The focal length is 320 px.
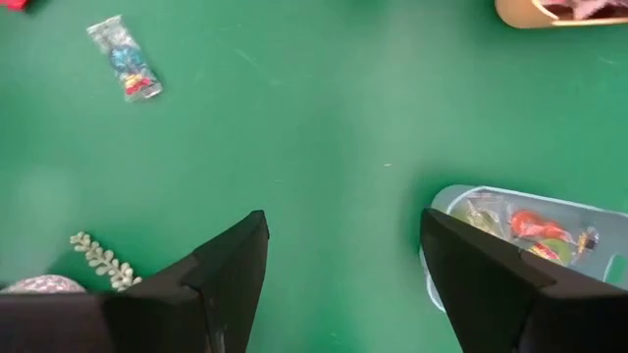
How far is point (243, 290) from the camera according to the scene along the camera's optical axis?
79 millimetres

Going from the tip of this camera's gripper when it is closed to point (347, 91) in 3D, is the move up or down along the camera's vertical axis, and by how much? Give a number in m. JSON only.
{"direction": "up", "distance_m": 0.094}

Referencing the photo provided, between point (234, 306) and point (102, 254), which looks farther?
point (102, 254)

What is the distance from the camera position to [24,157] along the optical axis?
0.31 metres

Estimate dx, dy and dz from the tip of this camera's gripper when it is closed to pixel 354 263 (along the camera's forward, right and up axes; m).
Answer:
(0.198, 0.030, -0.065)

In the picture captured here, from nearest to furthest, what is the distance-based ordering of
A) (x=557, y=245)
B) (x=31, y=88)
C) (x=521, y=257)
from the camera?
(x=521, y=257) → (x=557, y=245) → (x=31, y=88)

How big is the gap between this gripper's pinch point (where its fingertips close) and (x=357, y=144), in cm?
18.9

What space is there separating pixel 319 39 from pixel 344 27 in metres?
0.02

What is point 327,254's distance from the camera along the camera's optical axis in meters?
0.31

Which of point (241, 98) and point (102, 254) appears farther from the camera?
point (102, 254)

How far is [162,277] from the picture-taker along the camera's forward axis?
6.3 centimetres

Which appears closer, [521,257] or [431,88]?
[521,257]

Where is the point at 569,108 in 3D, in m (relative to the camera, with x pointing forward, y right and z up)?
(0.274, 0.223, 0.059)

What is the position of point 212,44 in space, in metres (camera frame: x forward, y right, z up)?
(0.284, -0.090, 0.118)

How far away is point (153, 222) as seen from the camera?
31.3 cm

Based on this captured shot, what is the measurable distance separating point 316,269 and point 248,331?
0.23 metres

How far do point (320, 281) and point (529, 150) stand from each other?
0.743 ft

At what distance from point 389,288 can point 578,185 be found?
19.5 cm

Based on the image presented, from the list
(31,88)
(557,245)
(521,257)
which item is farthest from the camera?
(31,88)

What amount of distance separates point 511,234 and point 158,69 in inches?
13.74

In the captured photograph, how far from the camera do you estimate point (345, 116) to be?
286 millimetres

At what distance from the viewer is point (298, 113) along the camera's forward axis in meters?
0.29

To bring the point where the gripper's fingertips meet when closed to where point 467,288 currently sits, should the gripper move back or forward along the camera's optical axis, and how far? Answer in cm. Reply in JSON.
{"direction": "back", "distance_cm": 3.0}

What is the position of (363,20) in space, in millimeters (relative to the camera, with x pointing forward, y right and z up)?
(273, 44, 135)

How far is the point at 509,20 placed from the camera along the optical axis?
0.25 m

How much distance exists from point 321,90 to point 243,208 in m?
0.13

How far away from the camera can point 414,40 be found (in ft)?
0.90
